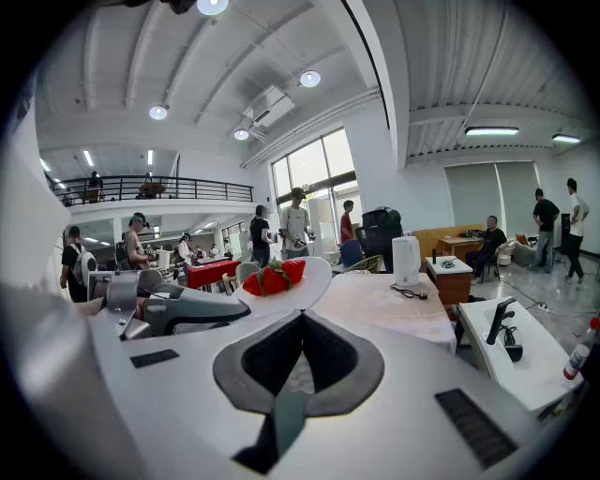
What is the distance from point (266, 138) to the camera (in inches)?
200.10

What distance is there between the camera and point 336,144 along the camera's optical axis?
14.322 feet

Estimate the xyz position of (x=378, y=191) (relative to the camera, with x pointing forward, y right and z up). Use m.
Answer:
(3.588, 2.135, 1.400)

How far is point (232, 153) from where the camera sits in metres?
5.48

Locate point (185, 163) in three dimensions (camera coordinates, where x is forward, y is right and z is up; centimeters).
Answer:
(401.7, -441.8, 293.3)

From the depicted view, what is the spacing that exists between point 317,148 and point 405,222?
13.118 ft

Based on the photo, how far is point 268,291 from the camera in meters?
0.19

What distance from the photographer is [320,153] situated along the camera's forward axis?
4718mm

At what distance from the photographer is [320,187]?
4.87 metres

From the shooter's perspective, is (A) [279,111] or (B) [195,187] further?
(B) [195,187]

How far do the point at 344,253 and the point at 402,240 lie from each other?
5.164 feet

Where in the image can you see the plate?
[308, 278]

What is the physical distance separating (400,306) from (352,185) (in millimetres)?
4527

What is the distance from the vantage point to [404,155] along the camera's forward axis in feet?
7.91

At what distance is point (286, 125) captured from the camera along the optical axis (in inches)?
177.72

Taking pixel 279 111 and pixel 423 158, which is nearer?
pixel 423 158

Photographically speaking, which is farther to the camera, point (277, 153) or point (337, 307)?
point (277, 153)

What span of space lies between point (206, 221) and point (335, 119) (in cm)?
671.9
